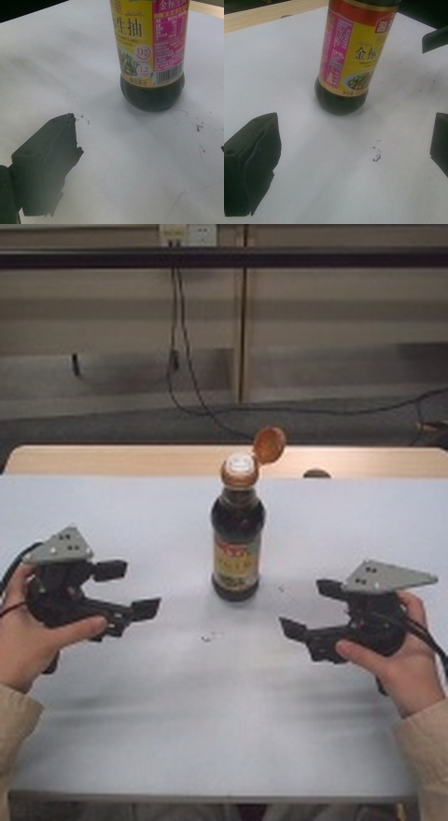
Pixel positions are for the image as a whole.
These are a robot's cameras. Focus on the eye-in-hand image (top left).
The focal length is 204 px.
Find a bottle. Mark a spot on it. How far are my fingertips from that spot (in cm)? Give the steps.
Where the fingertips would meet: at (149, 123), depth ≈ 11.2 cm
Bottle: at (150, 56), depth ≈ 15.8 cm
Forward = object depth - fingertip depth = 15.8 - 11.2 = 4.6 cm
Right of the fingertips ≈ 0.5 cm
Down from the fingertips ≈ -5.0 cm
Distance = sqrt(forward^2 + right^2 + down^2) = sqrt(4.6^2 + 0.5^2 + (-5.0)^2) = 6.8 cm
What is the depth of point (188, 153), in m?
0.173
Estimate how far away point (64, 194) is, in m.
0.156
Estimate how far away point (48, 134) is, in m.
0.069
